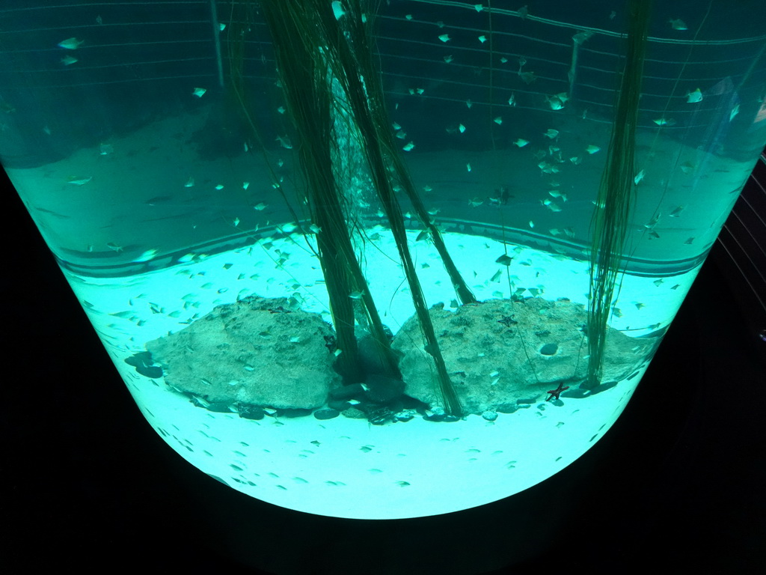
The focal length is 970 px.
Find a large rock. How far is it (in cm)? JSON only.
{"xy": [509, 353], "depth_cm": 457.3}
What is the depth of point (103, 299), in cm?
481.7
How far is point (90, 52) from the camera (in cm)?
397.3
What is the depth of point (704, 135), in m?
4.294
